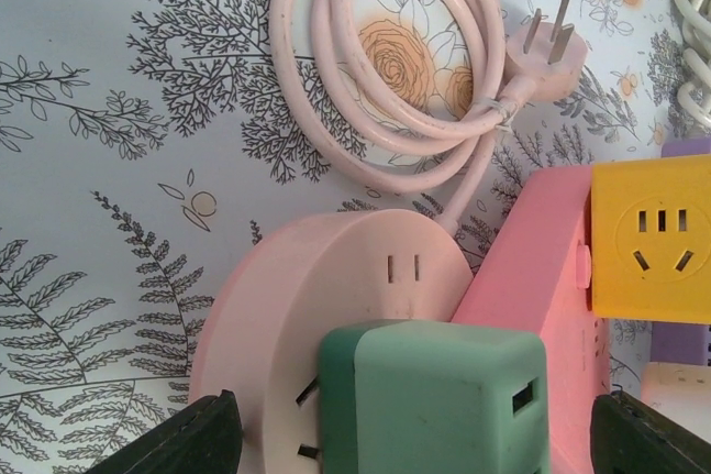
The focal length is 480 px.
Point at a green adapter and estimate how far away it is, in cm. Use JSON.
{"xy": [433, 412], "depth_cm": 8.8}
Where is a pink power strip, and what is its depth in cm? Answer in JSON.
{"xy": [528, 289], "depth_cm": 15.1}
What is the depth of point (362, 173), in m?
0.17
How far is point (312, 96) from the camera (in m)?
0.17
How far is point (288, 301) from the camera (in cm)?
10.2
